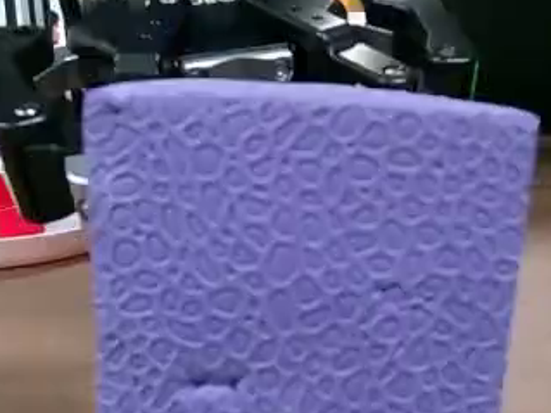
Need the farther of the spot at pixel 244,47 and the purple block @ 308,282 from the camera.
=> spot at pixel 244,47
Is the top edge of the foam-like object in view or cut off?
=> Its top edge is in view.
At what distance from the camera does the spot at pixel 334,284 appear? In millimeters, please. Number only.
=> 88
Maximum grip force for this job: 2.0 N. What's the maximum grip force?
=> The maximum grip force is 2.0 N.
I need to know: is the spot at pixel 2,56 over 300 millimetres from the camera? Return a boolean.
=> false
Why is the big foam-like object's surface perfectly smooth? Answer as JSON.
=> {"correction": "The surface isn't smooth; it is covered in raised, rounded cell-like patterns."}
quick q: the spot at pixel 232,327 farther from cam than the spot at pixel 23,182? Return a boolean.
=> false
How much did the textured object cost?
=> Can't tell from the photo.
